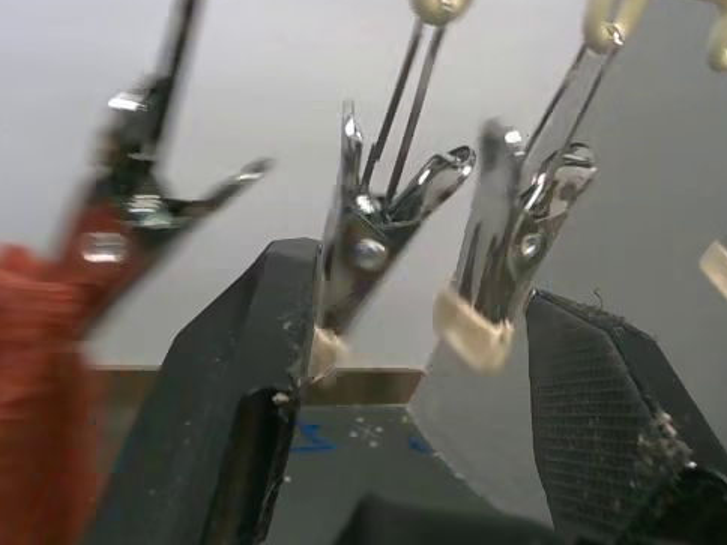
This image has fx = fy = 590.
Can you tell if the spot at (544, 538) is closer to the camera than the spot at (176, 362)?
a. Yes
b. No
a.
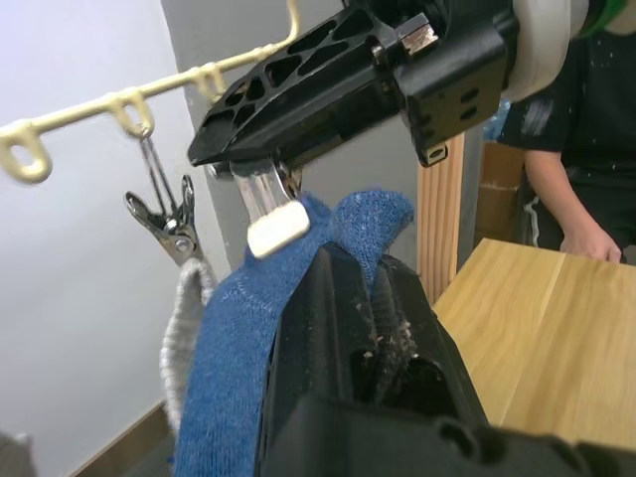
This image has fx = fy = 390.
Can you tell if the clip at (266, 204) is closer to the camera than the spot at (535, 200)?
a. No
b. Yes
b.
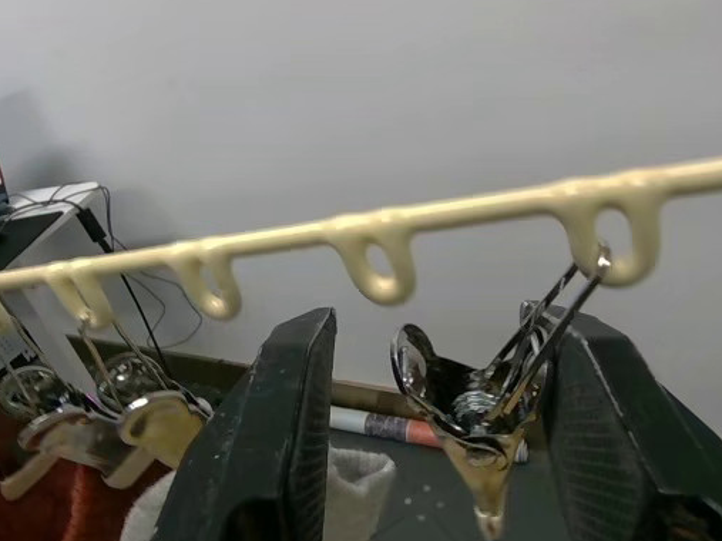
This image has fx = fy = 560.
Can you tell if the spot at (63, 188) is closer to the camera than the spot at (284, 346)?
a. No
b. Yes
a.
